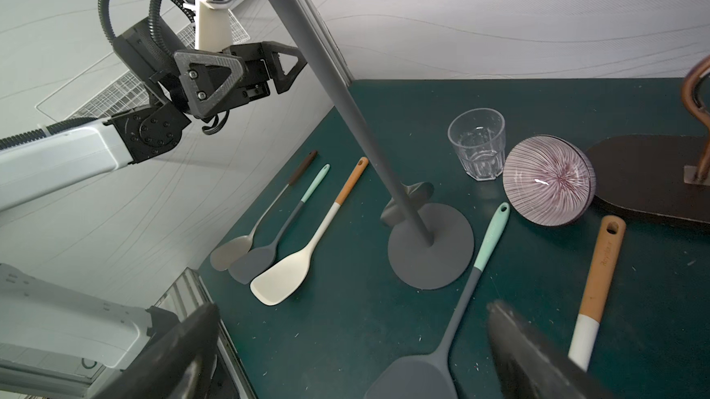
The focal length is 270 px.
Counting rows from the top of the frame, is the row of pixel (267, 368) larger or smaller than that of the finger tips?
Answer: larger
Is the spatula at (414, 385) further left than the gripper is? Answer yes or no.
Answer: no
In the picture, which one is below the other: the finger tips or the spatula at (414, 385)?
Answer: the spatula at (414, 385)
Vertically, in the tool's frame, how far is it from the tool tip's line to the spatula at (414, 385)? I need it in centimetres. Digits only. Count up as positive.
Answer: -29
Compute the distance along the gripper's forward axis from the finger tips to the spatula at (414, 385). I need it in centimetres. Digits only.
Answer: 13
